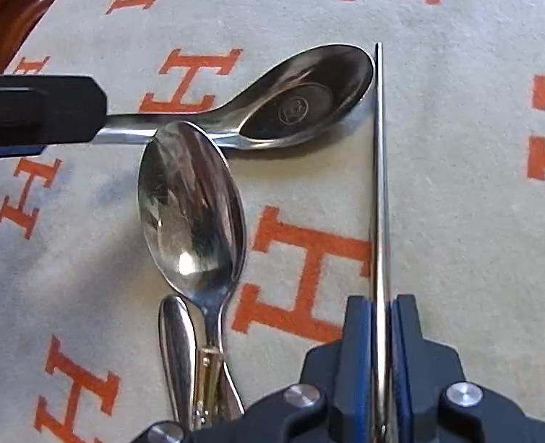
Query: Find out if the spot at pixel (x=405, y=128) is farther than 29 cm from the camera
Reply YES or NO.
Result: NO
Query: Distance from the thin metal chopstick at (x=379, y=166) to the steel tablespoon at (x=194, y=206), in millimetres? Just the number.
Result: 64
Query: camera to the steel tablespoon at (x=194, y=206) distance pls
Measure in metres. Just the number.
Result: 0.146
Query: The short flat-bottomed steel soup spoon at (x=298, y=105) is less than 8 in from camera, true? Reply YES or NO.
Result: YES
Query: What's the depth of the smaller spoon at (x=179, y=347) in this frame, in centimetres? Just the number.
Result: 14.7
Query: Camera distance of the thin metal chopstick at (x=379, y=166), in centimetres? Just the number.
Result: 14.4
